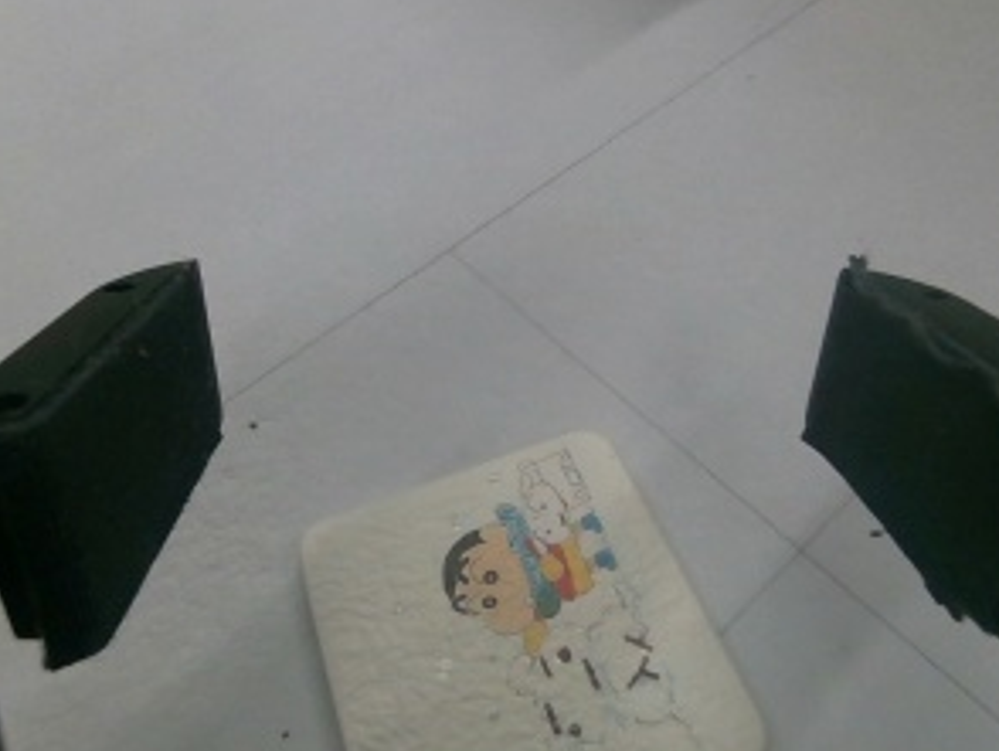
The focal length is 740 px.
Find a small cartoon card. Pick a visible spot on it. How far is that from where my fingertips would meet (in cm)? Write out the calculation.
Where the fingertips would meet: at (498, 342), depth ≈ 10.8 cm
Small cartoon card: at (528, 664), depth ≈ 11.4 cm
Forward = object depth − fingertip depth = 11.4 − 10.8 = 0.6 cm
Right of the fingertips ≈ 0.5 cm
Down from the fingertips ≈ 4.9 cm
Straight-line distance = √(forward² + right² + down²) = √(0.6² + 0.5² + 4.9²) = 5.0 cm
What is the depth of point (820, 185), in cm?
16.9
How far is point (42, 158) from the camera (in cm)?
19.6
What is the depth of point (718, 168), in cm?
17.4
